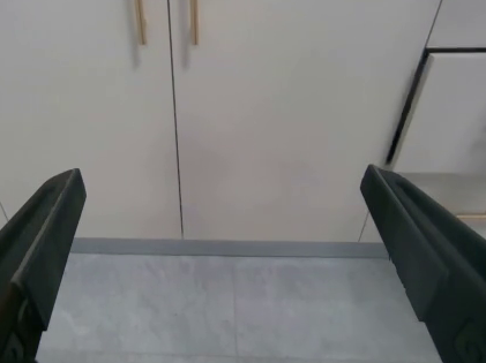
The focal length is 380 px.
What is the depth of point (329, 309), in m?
0.882
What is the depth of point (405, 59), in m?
0.611
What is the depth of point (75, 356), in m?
0.807
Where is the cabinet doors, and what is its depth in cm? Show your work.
Location: (290, 111)
Edges: (177, 112), (398, 112)
Apparent size = 398 − 177 = 221 px
Actual size ≈ 39.8 cm
Distance from the camera = focal length × actual size / apparent size = 380 × 39.8 / 221 = 68.4 cm
